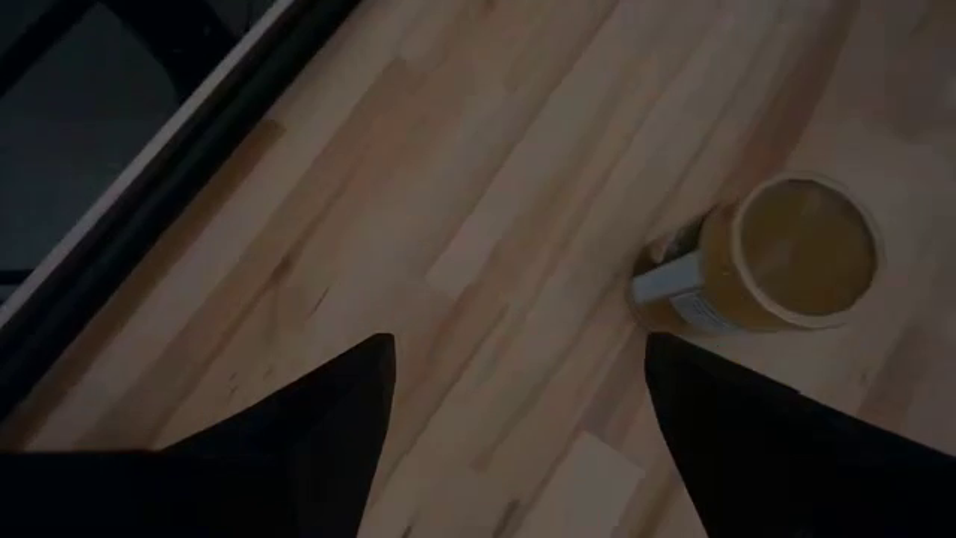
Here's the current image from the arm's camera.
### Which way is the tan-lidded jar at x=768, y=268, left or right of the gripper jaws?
right

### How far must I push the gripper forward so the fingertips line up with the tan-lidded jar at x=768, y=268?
about 66 millimeters

